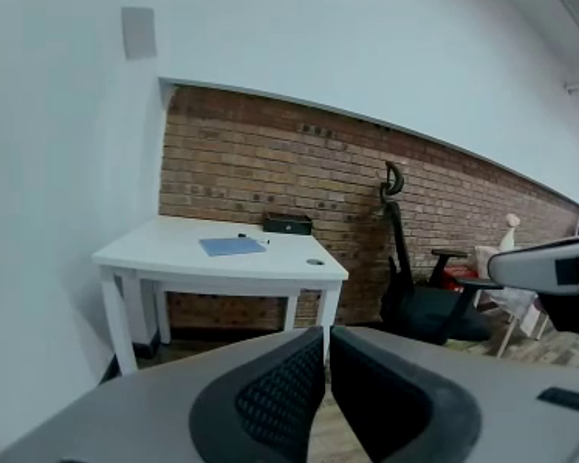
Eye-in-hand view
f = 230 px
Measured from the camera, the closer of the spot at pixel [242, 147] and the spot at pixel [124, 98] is the spot at pixel [124, 98].
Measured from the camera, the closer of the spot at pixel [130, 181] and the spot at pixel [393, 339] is the spot at pixel [393, 339].
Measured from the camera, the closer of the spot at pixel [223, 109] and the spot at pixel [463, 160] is the spot at pixel [223, 109].
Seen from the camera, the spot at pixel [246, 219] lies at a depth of one hundred twenty-seven centimetres.
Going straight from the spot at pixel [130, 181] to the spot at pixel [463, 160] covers two hundred nine centimetres.
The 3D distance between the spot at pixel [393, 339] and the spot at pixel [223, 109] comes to one hundred twenty-nine centimetres.
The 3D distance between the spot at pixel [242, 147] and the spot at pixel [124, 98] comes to sixty centimetres.
